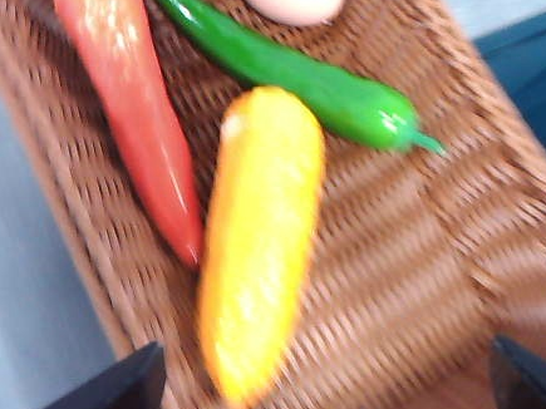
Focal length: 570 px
Q: Determine the lateral and vertical displacement of the end effector required to align it with the green vegetable at pixel [360, 109] in the gripper's frame. (Unit: inches) Answer in a sentence.
A: The planar move that aligns the end effector with the green vegetable at pixel [360, 109] is 0.6 inches right and 0.9 inches up.
Q: Distance of the green vegetable at pixel [360, 109] from the lens? (Unit: inches) Answer in a sentence.
A: From where the picture was taken, the green vegetable at pixel [360, 109] is about 10.9 inches away.
Q: Forward distance along the tool axis, fingertips to the wicker basket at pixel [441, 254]? (Unit: inches) Answer in a sentence.
A: To be level with the wicker basket, the gripper must still advance 6.5 inches.
Q: Where does the wicker basket sit laterally compared with the fingertips? (Unit: inches) Answer in a sentence.
A: The horizontal offset in the image from the tool tip to the wicker basket is 2.2 inches right.
